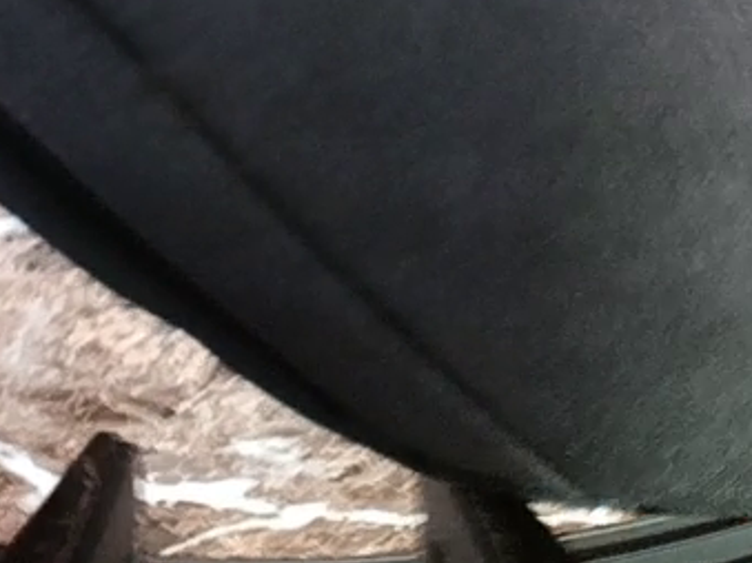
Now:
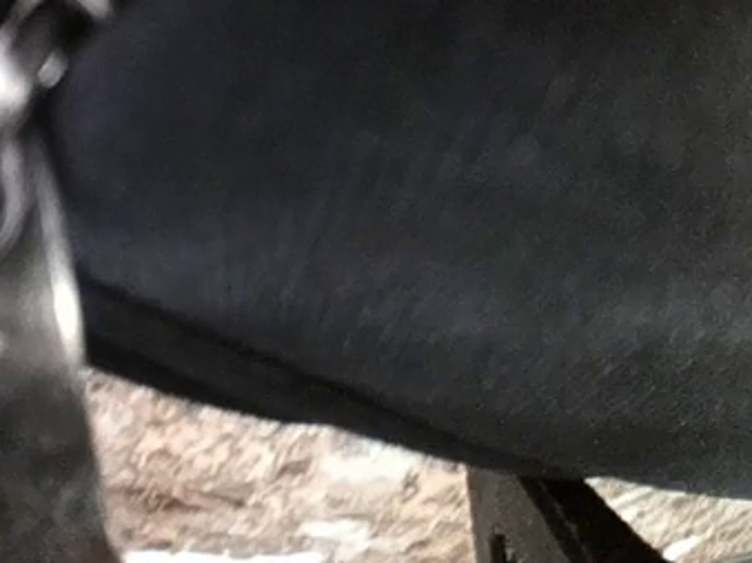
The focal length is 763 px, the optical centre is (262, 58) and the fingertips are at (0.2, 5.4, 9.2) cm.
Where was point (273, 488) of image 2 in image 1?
[205, 394]
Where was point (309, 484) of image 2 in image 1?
[241, 389]
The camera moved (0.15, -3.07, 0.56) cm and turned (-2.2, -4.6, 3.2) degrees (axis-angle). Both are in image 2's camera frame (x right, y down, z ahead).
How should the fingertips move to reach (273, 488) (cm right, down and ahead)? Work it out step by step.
In image 1: (205, 394)
Lens distortion: too large to triangulate
Estimated depth ≈ 15.9 cm
Right of the camera ≈ 0.3 cm
Down from the camera ≈ 10.1 cm
Offset = (right, down, depth) - fingertips = (0.3, 10.1, 15.9) - (0.2, 5.4, 9.2) = (0.1, 4.7, 6.7) cm
Would closing now pinch that exact spot? no
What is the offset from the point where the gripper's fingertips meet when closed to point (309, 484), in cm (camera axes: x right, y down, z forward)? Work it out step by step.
In image 1: (241, 389)
Lens distortion: too large to triangulate
Estimated depth ≈ 15.8 cm
Right of the camera ≈ 1.1 cm
Down from the camera ≈ 9.9 cm
Offset = (right, down, depth) - fingertips = (1.1, 9.9, 15.8) - (0.2, 5.4, 9.2) = (0.9, 4.5, 6.6) cm
Would closing now pinch that exact spot? no
